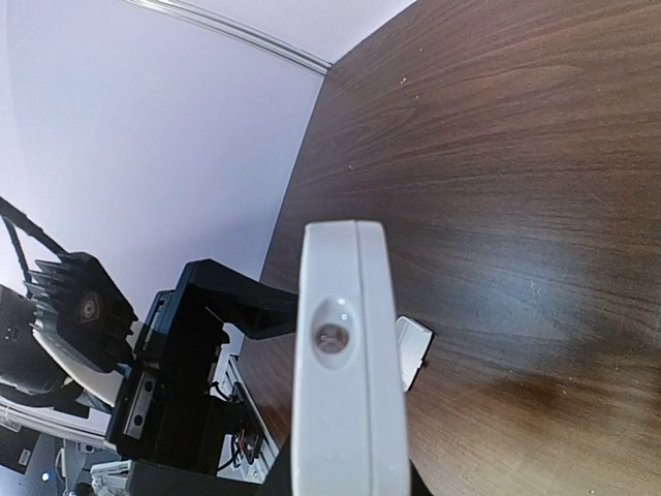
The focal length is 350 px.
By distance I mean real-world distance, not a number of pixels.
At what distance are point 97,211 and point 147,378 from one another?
2.024 ft

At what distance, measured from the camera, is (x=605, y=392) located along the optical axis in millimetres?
133

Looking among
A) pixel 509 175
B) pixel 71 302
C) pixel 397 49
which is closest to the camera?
pixel 71 302

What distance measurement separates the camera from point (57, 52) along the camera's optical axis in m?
0.52

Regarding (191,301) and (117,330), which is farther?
(191,301)

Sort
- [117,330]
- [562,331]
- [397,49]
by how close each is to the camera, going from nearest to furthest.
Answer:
[117,330] → [562,331] → [397,49]

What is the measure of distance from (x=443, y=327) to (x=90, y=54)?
0.85 m

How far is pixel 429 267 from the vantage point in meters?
0.29

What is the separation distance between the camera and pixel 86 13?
0.54 meters

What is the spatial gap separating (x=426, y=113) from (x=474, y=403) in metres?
0.29

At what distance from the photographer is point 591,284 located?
16.0cm

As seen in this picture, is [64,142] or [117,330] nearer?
[117,330]

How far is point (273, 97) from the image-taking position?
29.84 inches

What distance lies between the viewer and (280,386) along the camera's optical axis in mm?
481

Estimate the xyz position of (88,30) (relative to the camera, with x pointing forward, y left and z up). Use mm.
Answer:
(549, 559, 487)

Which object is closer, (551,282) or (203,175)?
(551,282)

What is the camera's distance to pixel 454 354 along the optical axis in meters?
0.23

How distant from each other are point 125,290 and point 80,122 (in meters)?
0.38

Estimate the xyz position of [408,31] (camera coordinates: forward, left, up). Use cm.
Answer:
(44.3, -10.8, 31.6)

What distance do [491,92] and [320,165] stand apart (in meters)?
0.36

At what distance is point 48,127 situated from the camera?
0.54 metres

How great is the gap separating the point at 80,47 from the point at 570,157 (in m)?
0.90

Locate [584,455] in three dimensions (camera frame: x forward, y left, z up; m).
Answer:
(0.129, -0.131, -0.110)
